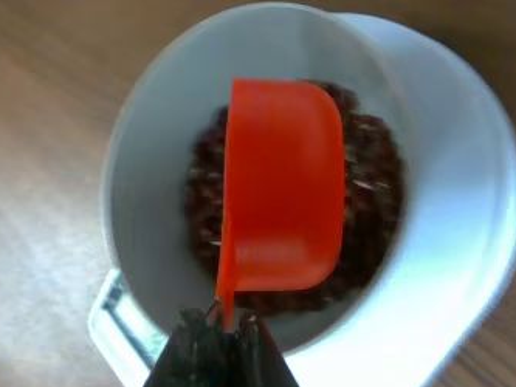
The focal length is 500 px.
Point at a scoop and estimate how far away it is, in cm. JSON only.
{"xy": [284, 155], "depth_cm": 10.5}
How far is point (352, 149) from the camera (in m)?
0.188
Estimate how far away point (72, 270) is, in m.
0.328
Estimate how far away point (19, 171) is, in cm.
38.5
